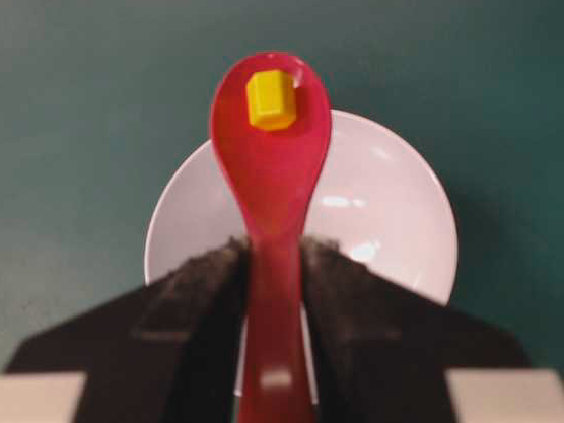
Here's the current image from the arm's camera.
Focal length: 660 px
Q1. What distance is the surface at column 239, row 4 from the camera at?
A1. Somewhere near 45.2 centimeters.

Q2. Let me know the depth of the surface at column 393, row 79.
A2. Close to 41.1 centimeters.

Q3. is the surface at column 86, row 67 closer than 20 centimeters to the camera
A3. no

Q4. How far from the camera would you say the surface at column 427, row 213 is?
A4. The camera is 32.6 centimeters from the surface at column 427, row 213.

